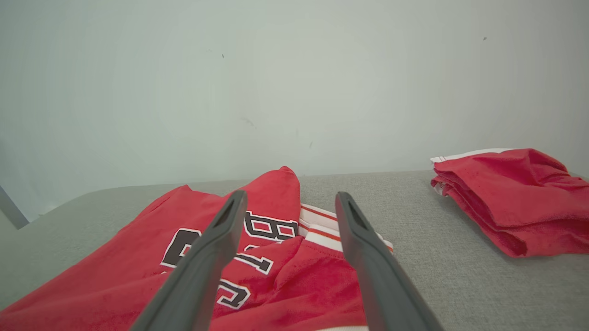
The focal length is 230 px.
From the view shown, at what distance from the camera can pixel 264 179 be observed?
275 millimetres

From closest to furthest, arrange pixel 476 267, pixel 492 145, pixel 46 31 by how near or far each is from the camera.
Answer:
pixel 476 267 < pixel 492 145 < pixel 46 31

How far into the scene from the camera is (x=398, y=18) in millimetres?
434

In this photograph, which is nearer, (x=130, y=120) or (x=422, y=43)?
(x=422, y=43)

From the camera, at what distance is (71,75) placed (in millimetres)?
621

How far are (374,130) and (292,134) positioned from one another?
19.7 cm

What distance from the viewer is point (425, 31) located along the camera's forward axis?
1.423 feet

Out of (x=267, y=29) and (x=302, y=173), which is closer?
(x=267, y=29)

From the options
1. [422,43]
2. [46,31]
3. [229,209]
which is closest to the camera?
[229,209]

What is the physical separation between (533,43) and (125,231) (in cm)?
75.3

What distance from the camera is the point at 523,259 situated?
191 mm

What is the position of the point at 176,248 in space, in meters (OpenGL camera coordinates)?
(-0.123, -0.089, -0.242)

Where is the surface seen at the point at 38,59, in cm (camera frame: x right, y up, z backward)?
(-73.3, 30.7, -61.6)

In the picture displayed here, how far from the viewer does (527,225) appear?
19.3cm

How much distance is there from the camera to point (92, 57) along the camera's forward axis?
0.59m

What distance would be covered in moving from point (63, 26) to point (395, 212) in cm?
88.4

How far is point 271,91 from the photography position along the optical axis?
542mm

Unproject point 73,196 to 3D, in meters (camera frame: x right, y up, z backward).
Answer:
(-0.848, -0.122, -0.859)

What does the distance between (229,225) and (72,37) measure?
819mm

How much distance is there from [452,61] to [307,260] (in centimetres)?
49.8

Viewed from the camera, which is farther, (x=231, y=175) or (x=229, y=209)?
(x=231, y=175)

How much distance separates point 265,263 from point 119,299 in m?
0.12

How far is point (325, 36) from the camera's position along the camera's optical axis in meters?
0.47
